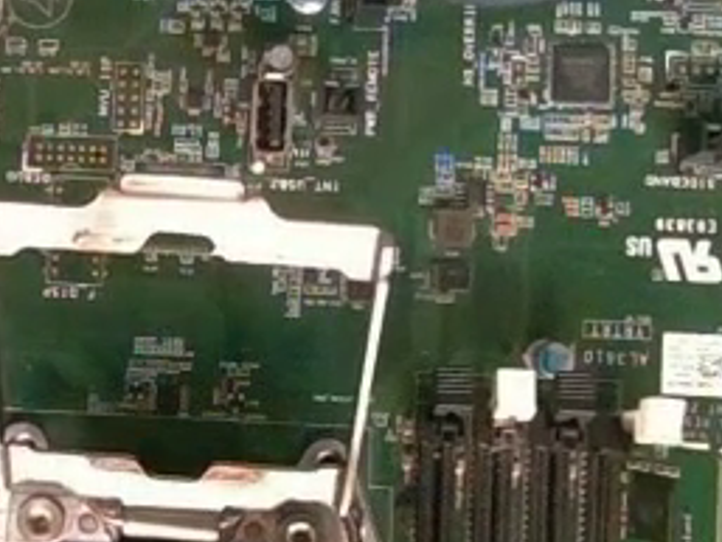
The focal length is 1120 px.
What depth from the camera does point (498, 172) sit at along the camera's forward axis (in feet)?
0.70

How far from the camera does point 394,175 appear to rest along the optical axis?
21.1cm

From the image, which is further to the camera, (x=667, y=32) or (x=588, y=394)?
(x=667, y=32)

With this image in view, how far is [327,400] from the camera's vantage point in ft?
0.67

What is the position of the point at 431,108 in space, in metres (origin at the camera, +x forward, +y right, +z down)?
(0.213, 0.012, -0.030)

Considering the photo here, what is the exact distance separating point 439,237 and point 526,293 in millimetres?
19

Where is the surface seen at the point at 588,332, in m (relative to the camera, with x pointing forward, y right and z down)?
(0.212, 0.041, 0.011)

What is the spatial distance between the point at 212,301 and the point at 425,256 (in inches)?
1.58

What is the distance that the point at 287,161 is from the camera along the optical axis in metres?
0.21

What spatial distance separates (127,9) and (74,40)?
0.01 metres

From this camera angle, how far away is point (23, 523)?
0.19 meters

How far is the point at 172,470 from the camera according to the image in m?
0.20

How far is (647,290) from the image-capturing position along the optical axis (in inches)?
8.43

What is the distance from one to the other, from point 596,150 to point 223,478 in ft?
0.30

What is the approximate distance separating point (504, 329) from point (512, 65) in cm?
4.9

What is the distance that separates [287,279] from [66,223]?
4.2 centimetres

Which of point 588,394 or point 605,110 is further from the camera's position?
point 605,110

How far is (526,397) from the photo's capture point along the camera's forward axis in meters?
0.19

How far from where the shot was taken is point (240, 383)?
0.20m

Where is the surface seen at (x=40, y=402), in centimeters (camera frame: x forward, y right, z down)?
(19.9, -5.9, 2.4)
